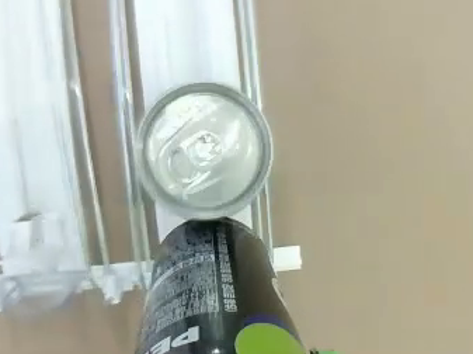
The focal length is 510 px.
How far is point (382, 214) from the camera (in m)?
0.36
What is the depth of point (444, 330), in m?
0.38
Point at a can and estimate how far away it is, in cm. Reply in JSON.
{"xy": [204, 138], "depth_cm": 19.8}
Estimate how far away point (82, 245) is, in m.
0.35
